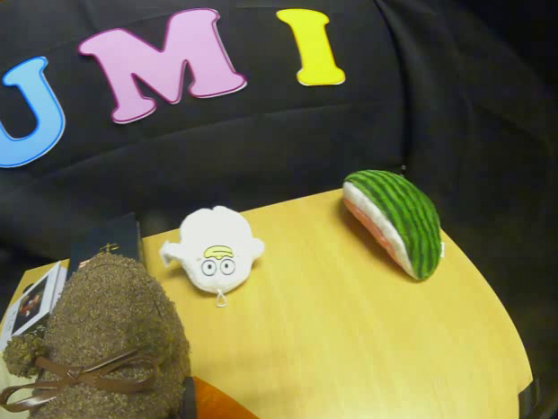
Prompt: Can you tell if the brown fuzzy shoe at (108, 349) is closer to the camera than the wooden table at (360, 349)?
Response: yes

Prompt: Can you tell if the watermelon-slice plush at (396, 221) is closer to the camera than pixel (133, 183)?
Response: yes

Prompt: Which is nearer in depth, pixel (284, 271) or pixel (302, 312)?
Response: pixel (302, 312)

